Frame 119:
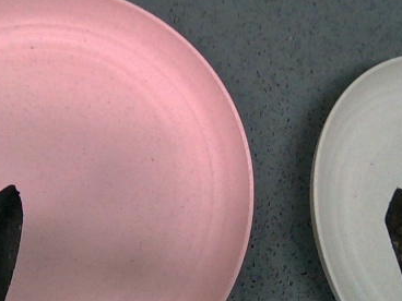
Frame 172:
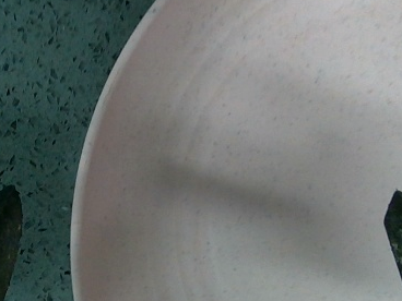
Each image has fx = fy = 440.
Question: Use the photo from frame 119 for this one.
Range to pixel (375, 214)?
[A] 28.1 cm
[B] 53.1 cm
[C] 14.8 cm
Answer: A

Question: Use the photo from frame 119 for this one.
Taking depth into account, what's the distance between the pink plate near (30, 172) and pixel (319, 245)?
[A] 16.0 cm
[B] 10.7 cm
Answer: A

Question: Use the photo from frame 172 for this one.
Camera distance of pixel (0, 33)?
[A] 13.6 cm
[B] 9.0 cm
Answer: A

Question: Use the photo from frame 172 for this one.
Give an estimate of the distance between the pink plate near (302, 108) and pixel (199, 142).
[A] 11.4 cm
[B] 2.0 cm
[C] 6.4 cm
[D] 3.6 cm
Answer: D

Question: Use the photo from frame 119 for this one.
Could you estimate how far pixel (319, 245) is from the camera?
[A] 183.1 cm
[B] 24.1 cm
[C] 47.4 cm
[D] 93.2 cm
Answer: B

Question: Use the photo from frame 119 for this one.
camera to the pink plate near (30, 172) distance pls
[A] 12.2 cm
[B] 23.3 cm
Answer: B

